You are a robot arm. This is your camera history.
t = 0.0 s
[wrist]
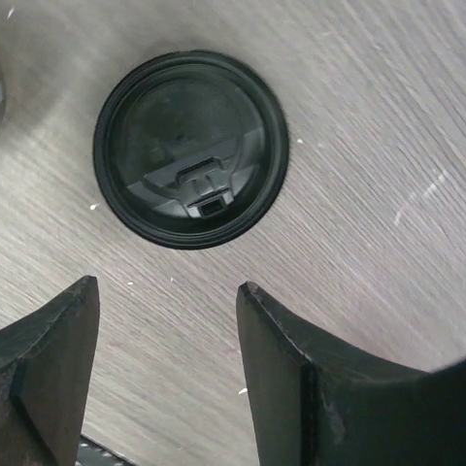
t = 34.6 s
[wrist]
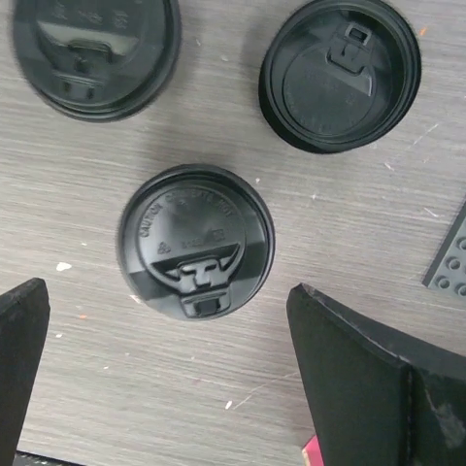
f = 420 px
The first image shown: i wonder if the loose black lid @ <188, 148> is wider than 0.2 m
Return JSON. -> {"value": false}
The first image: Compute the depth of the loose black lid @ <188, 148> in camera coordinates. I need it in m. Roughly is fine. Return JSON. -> {"value_m": 0.21}
